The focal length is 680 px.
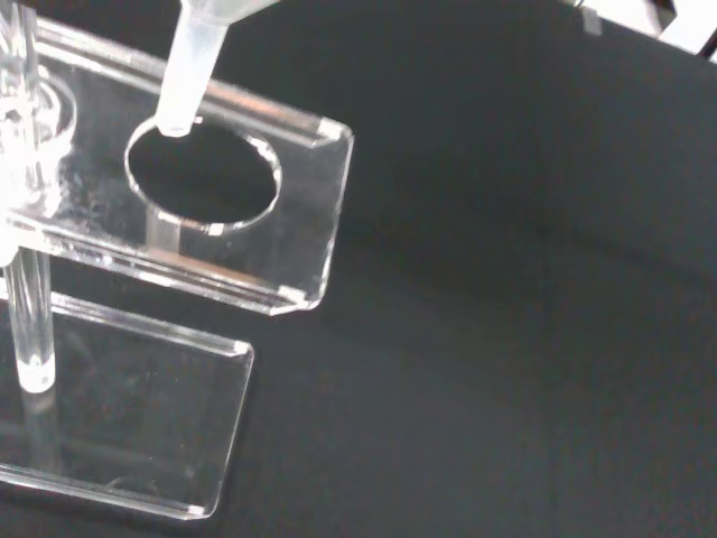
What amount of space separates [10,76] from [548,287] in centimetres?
38.7

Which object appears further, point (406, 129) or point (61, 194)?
point (406, 129)

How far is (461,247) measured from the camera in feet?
1.605

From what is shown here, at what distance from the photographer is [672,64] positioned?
73.9cm

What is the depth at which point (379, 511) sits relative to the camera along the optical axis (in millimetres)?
364

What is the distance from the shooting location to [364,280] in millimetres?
444

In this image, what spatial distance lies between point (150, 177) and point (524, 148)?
308 millimetres

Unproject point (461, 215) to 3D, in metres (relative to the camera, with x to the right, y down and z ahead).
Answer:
(0.074, -0.040, 0.506)

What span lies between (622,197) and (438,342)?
0.818 ft

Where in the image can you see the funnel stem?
(188, 67)

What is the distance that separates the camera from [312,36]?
1.852ft

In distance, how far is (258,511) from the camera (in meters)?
0.343

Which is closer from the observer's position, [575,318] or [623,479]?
[623,479]

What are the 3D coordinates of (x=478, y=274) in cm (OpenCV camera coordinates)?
(8.2, 0.3, 48.0)

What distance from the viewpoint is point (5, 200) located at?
0.184 m

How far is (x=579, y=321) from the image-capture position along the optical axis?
48.8 cm

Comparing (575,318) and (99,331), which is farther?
(575,318)

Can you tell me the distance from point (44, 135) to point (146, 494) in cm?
19.7
